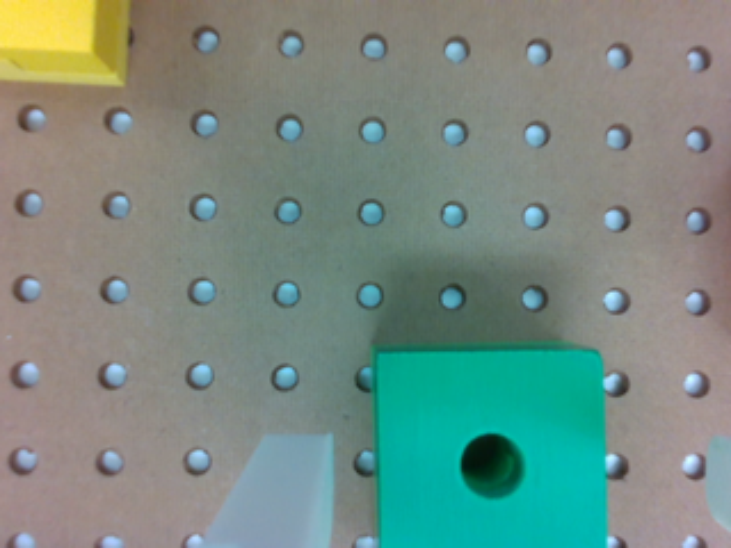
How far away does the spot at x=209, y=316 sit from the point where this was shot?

21.1 centimeters.

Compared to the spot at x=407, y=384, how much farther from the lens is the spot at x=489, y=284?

3.3 centimeters.

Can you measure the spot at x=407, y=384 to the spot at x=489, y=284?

5.0 centimeters.

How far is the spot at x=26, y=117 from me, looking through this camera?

21.1 centimeters.

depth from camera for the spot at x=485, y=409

18.3 centimeters.

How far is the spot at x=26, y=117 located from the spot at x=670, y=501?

22.8 centimeters.

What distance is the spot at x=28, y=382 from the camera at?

20.8 centimeters.

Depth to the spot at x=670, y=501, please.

21.8 centimeters.

